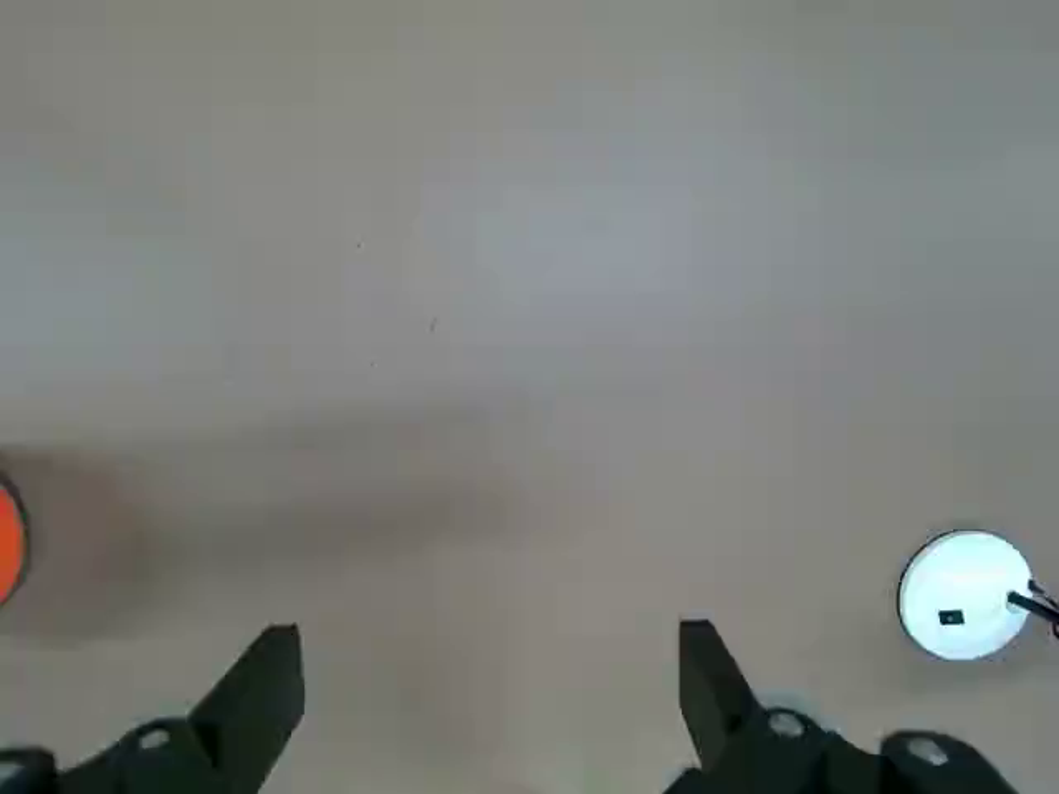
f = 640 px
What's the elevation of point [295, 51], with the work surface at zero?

It's 0.0 inches up.

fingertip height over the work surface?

The drop is 18.2 inches.

